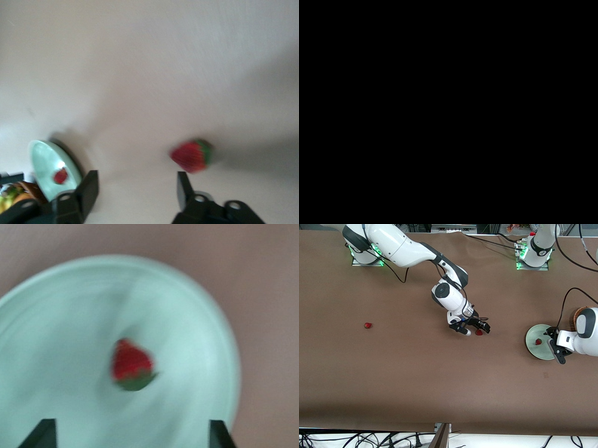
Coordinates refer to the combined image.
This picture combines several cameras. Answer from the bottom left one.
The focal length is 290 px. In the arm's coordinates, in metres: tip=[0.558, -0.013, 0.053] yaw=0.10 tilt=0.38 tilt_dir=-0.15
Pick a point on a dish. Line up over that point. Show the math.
Dish: pixel (21, 339)
Going straight down, the gripper lands at: (109, 389)
Offset right in the picture ≈ -0.057 m
Offset up in the picture ≈ 0.046 m
Picture right, in the arm's axes = (cos(yaw), sin(yaw)) = (cos(0.10), sin(0.10)) = (0.995, 0.100)
Picture up, in the arm's axes = (-sin(yaw), cos(yaw)) = (-0.100, 0.995)
Move = offset right × picture right + offset up × picture up = -0.057 × (0.995, 0.100) + 0.046 × (-0.100, 0.995) = (-0.061, 0.040) m
New position = tip + move = (0.558, -0.013) + (-0.061, 0.040) = (0.497, 0.027) m
Distance to move = √((-0.061)² + 0.040²) = 0.073 m
Lined up already (within 0.02 m)? 0.073 ≥ 0.02, so no
